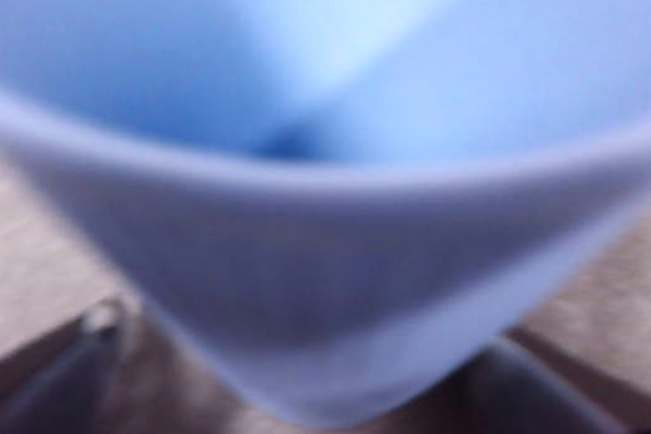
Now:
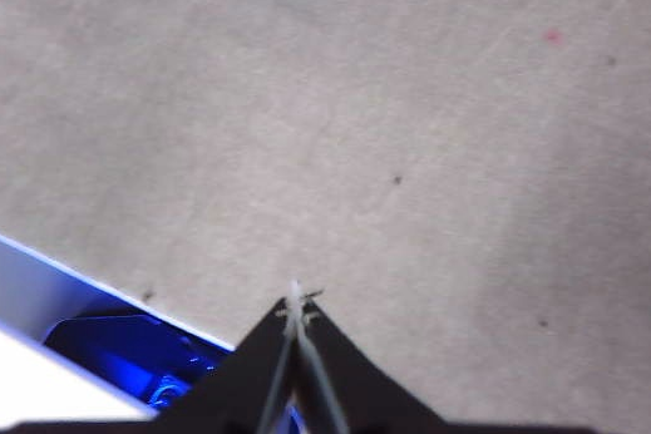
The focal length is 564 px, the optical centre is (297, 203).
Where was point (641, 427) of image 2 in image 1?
out of view
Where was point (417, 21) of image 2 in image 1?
out of view
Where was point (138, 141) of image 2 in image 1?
out of view
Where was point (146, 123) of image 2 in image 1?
out of view
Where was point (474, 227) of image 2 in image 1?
out of view
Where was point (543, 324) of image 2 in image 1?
out of view
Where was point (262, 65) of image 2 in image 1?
out of view
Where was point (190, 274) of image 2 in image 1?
out of view
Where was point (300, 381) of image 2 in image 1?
on the gripper
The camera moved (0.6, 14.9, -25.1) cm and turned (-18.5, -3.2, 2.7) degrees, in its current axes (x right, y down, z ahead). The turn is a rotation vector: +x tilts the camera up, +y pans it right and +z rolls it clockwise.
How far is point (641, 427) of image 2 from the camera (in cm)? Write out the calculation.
Same point in image 1: out of view, so can't triangulate
Estimated depth ≈ 29.6 cm
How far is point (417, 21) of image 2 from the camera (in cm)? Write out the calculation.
Same point in image 1: out of view, so can't triangulate
Estimated depth ≈ 36.4 cm
